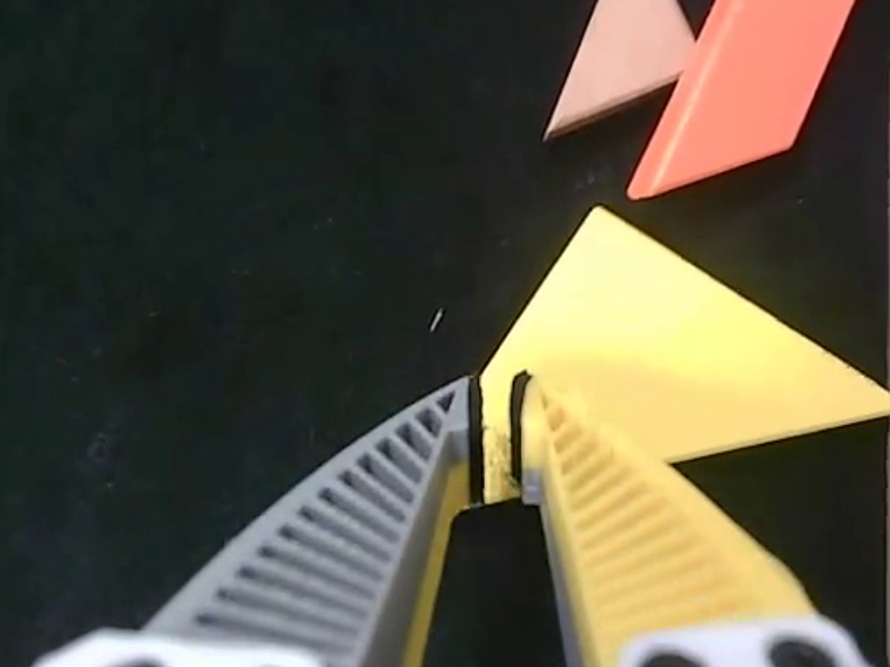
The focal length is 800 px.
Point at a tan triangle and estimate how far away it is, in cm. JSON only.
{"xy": [618, 28], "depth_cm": 15.6}
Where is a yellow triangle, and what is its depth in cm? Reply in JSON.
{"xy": [681, 346], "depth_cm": 13.3}
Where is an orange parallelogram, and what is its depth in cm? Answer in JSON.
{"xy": [752, 65], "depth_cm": 15.0}
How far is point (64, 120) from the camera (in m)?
0.156
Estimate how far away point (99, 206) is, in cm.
15.3
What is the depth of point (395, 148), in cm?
15.7
